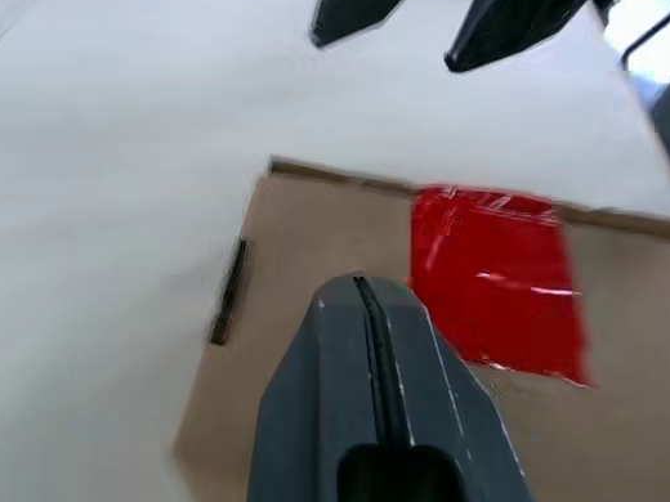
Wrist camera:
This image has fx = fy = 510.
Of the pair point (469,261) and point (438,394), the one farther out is point (469,261).
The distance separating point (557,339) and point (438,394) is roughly 0.060 m.
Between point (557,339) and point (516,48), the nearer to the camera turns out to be point (557,339).
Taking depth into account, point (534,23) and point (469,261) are 0.064 m apart.
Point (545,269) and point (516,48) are 0.059 m apart.
